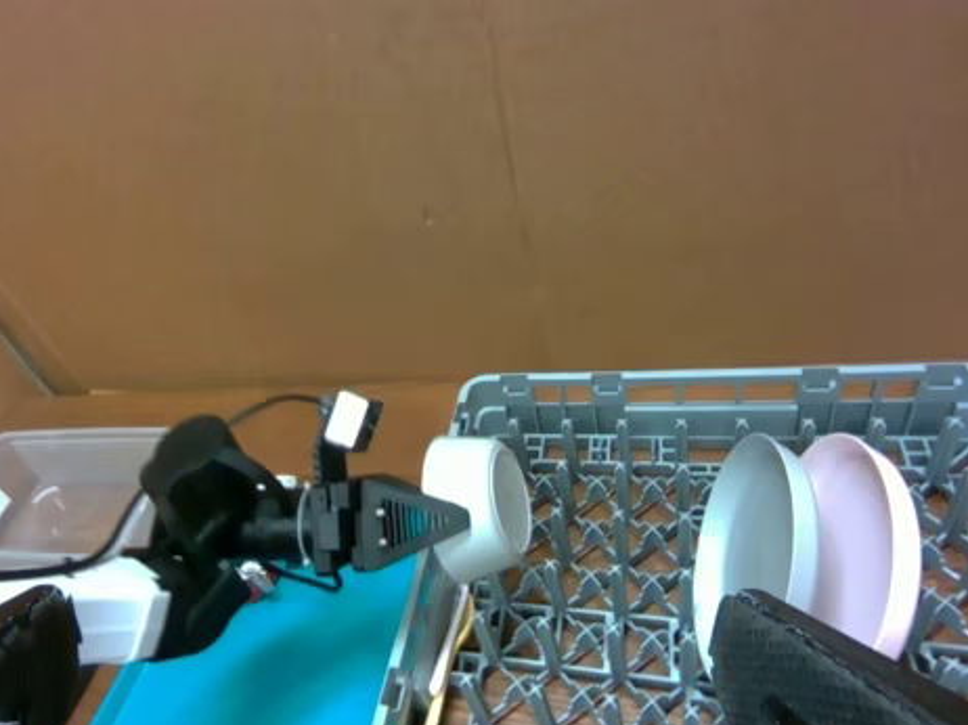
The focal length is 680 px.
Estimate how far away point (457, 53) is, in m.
0.613
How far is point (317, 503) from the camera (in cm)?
47.1
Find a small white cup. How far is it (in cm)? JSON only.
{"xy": [472, 472], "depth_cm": 50.3}
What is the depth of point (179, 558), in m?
0.494
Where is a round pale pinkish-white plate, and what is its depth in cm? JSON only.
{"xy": [868, 579], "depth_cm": 42.0}
